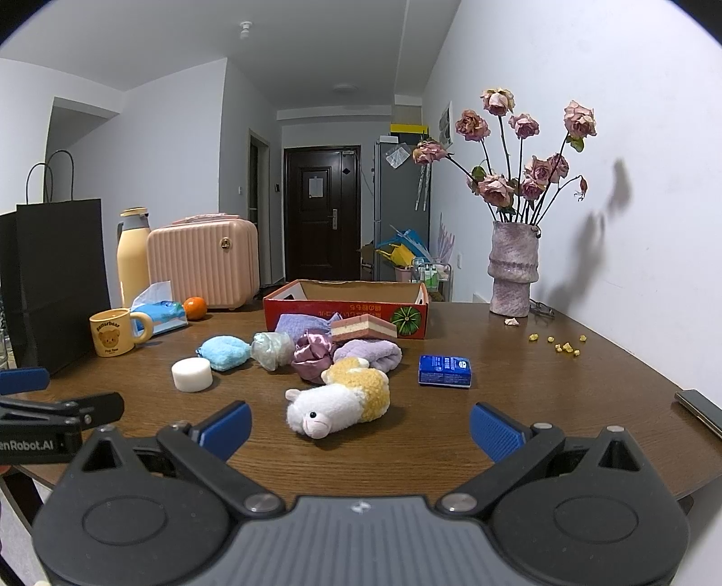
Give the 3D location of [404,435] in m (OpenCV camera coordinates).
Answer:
(0.047, 0.121, 0.357)

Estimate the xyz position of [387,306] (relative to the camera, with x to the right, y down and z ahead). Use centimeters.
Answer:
(4.7, -3.6, 63.2)

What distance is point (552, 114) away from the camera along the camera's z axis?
30.57 inches

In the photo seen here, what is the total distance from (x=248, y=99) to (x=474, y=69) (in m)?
2.793

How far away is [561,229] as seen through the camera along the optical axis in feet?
2.785

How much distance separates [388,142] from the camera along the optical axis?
2995 mm

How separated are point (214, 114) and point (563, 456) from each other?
3449 millimetres

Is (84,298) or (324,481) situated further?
(84,298)

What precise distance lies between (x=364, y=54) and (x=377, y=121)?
1935mm

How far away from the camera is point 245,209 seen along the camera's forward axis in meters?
3.504

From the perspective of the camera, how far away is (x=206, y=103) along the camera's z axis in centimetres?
242.5

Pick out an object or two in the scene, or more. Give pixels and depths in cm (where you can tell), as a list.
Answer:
- plush sheep (338, 400): 34.4 cm
- dark phone-like slab (700, 407)
- satin scrunchie (311, 355): 45.7 cm
- counter (518, 405): 40.6 cm
- red box (347, 309)

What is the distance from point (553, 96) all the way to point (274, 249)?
423.5cm

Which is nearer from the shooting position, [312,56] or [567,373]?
[567,373]

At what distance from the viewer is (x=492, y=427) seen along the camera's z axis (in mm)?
112

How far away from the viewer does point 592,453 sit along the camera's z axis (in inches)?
2.57

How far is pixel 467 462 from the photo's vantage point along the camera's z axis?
0.306 metres

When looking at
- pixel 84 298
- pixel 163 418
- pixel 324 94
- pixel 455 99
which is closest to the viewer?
pixel 163 418
